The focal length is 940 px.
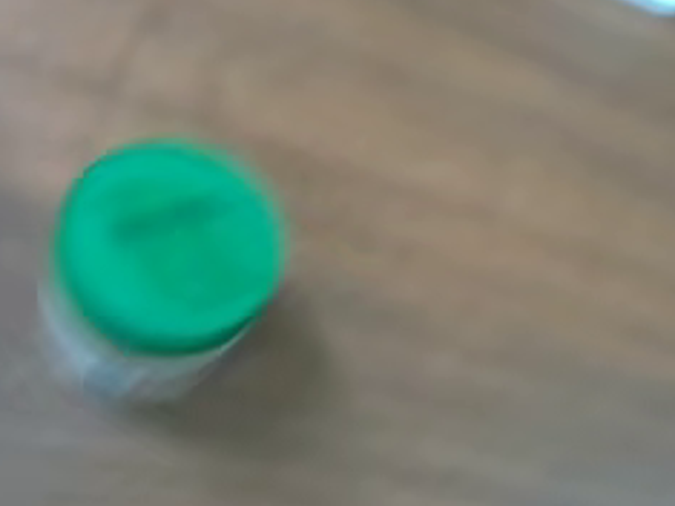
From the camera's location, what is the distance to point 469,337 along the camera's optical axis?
1.358 feet

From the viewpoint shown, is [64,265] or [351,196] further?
[351,196]

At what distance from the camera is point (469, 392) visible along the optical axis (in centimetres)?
40.4

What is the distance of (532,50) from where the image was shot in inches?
19.23

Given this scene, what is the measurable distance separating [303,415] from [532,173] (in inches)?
6.70

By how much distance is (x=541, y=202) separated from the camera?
453 millimetres

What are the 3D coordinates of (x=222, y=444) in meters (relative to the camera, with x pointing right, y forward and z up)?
(-0.041, 0.366, -0.072)

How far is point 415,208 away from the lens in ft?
1.412

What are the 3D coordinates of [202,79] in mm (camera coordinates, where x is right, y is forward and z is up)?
(-55, 421, 74)

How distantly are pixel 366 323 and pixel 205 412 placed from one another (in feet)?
0.249

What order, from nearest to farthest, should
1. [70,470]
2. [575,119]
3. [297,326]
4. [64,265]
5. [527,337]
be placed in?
[64,265], [70,470], [297,326], [527,337], [575,119]

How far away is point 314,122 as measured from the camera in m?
0.430

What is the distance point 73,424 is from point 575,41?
0.318 meters

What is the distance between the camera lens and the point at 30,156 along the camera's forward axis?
1.267 feet

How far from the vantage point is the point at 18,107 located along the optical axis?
1.286 feet

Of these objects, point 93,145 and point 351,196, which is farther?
point 351,196

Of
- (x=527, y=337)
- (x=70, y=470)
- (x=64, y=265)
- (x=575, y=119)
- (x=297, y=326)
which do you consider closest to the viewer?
(x=64, y=265)

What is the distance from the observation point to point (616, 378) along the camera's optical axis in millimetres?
430

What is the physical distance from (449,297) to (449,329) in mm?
15

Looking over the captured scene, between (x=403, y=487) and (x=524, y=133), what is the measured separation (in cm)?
19.0

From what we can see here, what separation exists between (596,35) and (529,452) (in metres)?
0.242

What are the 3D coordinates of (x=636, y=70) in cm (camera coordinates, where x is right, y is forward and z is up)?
(16.7, 50.8, 10.4)
